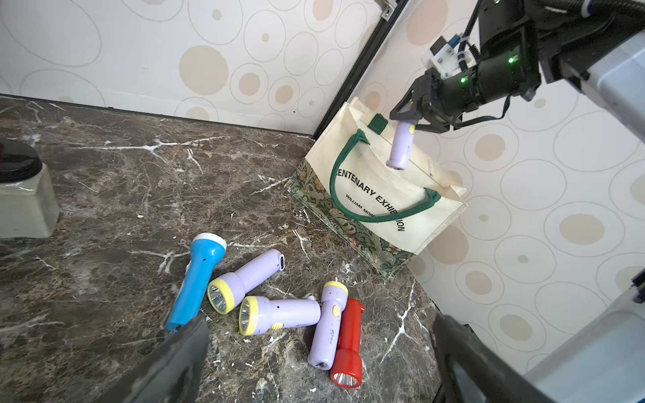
<question>From the camera's view, to sweep the red flashlight at (348, 363) away from the gripper, do you sweep to the right?
A: yes
B: no</question>
<answer>A</answer>
<question>Suppose something hits the lilac flashlight at (229, 287) on the side next to the red flashlight at (348, 363). Does the lilac flashlight at (229, 287) move left or right in the image?
A: right
B: left</question>
<answer>B</answer>
